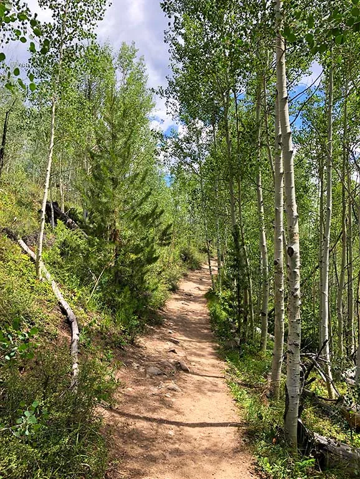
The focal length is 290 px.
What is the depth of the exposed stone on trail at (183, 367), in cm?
702.3
